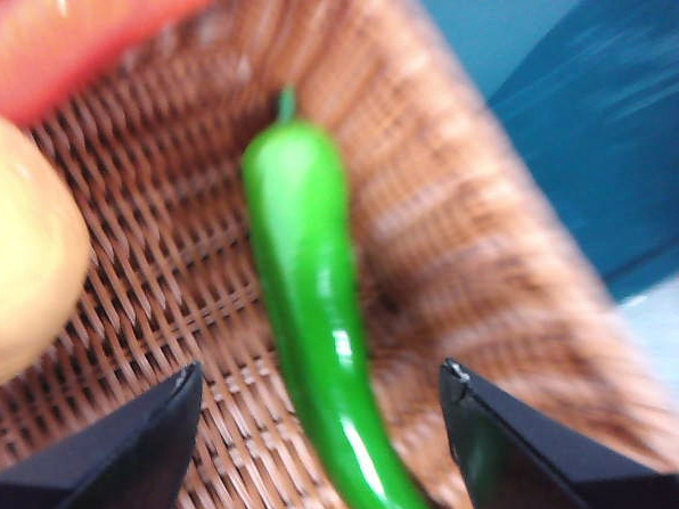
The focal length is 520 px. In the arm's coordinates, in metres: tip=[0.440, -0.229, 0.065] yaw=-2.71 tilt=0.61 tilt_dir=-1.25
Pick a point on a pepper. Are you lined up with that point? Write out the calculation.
Pepper: at (316, 329)
Where the gripper would land if it went straight down: (319, 380)
Offset right in the picture ≈ -0.001 m
Offset up in the picture ≈ 0.014 m
Picture right, in the arm's axes = (cos(yaw), sin(yaw)) = (cos(-2.71), sin(-2.71)) = (-0.908, -0.418)
Picture up, in the arm's axes = (-sin(yaw), cos(yaw)) = (0.418, -0.908)
Move = offset right * picture right + offset up * picture up = -0.001 * (-0.908, -0.418) + 0.014 * (0.418, -0.908) = (0.007, -0.012) m
Goal = tip + move = (0.440, -0.229) + (0.007, -0.012) = (0.447, -0.241) m
Length of the move = sqrt(0.007^2 + (-0.012)^2) = 0.014 m
Lined up (within 0.02 m)? 0.014 < 0.02, so yes
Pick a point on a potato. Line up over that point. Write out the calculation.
Potato: at (1, 251)
Where the gripper would land if it went straight down: (319, 380)
Offset right in the picture ≈ -0.075 m
Offset up in the picture ≈ 0.028 m
Picture right, in the arm's axes = (cos(yaw), sin(yaw)) = (cos(-2.71), sin(-2.71)) = (-0.908, -0.418)
Picture up, in the arm's axes = (-sin(yaw), cos(yaw)) = (0.418, -0.908)
Move = offset right * picture right + offset up * picture up = -0.075 * (-0.908, -0.418) + 0.028 * (0.418, -0.908) = (0.080, 0.006) m
Goal = tip + move = (0.440, -0.229) + (0.080, 0.006) = (0.520, -0.223) m
Length of the move = sqrt(0.080^2 + 0.006^2) = 0.080 m
Already lined up (within 0.02 m)? 0.080 >= 0.02, so no
